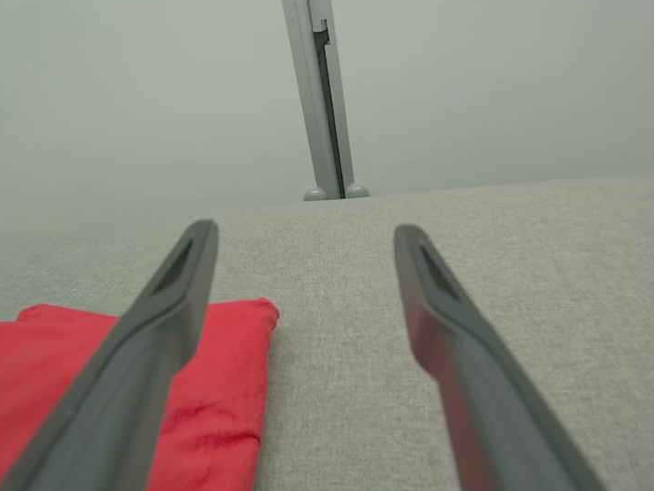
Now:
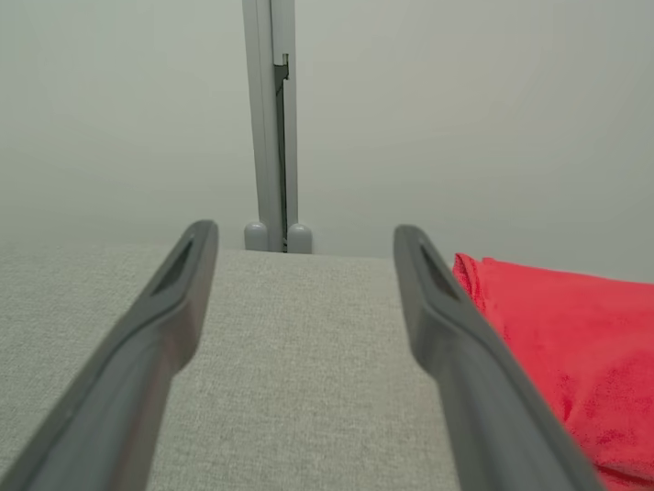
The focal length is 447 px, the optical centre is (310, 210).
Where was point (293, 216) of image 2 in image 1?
[348, 177]
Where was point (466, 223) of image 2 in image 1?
[519, 158]
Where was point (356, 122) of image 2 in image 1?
[399, 74]
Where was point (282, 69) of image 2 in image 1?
[321, 35]
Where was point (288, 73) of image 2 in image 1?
[328, 39]
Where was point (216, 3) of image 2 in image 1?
out of view
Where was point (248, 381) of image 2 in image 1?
[353, 283]
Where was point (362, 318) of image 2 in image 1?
[443, 228]
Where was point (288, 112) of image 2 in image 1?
[332, 75]
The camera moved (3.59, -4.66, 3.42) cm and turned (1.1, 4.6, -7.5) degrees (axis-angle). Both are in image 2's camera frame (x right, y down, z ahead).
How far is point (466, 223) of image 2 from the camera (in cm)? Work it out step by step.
Same point in image 1: (519, 158)
Lens distortion: small
Corrected for the turn = (519, 158) rotated by (-1.1, -4.6, 7.5) degrees = (481, 193)
Disparity in y = 193 - 223 = -30 px
Pixels from centre = 193 - 210 = -17 px
Depth = (focal length × move down - pixels from centre × move ahead) / disparity = (447 × (-4.66) - (-17) × 3.42) / (-30) = (-2083.02 - (-58.14)) / (-30) = -2024.88 / (-30) = 67.5 cm
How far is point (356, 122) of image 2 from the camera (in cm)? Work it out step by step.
Same point in image 1: (399, 74)
Lens distortion: small
Corrected for the turn = (399, 74) rotated by (-1.1, -4.6, 7.5) degrees = (378, 95)
Disparity in y = 95 - 122 = -27 px
Pixels from centre = 95 - 210 = -115 px
Depth = (focal length × move down - pixels from centre × move ahead) / disparity = (447 × (-4.66) - (-115) × 3.42) / (-27) = (-2083.02 - (-393.3)) / (-27) = -1689.72 / (-27) = 62.6 cm
